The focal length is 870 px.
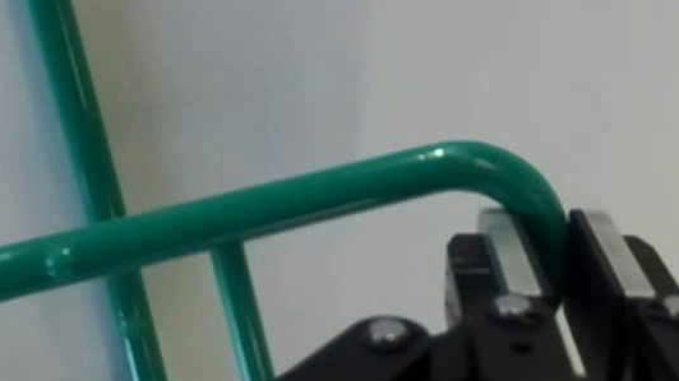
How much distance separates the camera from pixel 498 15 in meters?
0.201

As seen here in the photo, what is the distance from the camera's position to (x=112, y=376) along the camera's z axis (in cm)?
22.1

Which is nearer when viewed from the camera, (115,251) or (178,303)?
(115,251)

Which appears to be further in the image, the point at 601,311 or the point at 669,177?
the point at 669,177

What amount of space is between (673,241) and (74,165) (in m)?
0.149

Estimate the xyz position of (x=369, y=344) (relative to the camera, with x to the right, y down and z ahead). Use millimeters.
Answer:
(4, 21, 120)

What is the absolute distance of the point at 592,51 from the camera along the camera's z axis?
8.11 inches

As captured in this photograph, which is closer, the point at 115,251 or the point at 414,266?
the point at 115,251

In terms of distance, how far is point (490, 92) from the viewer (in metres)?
0.207

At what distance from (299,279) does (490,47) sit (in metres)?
0.073

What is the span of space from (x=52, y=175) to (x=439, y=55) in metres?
0.094

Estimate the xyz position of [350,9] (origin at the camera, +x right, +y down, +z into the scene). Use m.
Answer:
(0.003, -0.042, 0.198)

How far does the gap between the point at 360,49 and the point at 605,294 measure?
3.48 inches

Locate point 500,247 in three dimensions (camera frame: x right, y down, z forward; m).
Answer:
(0.028, 0.010, 0.148)

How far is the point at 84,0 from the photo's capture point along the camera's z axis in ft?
0.634

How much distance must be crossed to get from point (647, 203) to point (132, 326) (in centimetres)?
13.1

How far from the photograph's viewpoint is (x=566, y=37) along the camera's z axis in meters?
0.204

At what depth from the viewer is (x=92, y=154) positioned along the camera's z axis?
19.9 centimetres

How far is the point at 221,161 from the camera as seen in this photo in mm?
207

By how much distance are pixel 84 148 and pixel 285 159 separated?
45mm

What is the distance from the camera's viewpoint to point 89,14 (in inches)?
7.65
